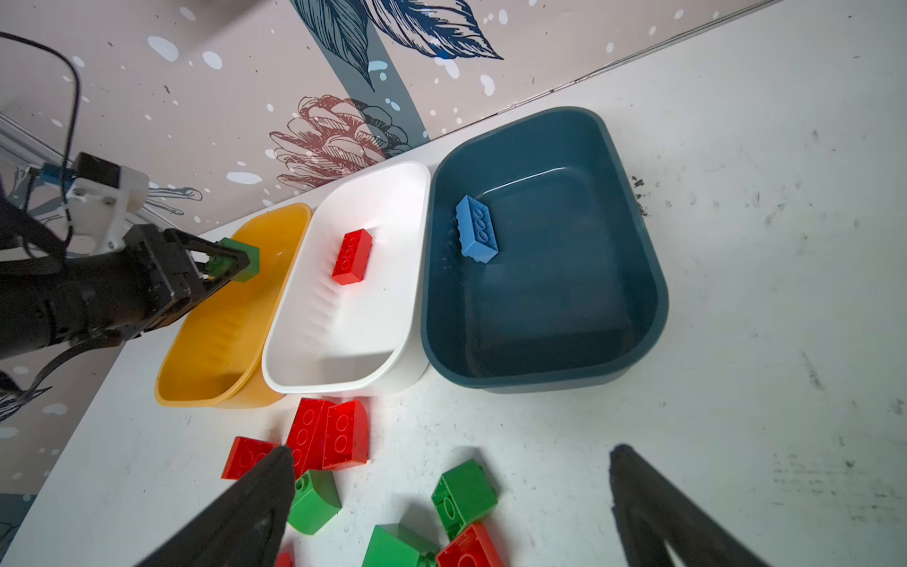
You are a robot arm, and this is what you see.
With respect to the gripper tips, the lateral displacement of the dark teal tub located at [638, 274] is 13 centimeters right.
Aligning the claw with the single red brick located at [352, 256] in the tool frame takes 12 centimeters left and 7 centimeters down.
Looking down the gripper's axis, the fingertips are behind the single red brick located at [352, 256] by 30 centimeters.
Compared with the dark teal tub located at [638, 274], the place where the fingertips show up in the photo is lower.
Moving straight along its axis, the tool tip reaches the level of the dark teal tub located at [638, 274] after 14 centimeters.
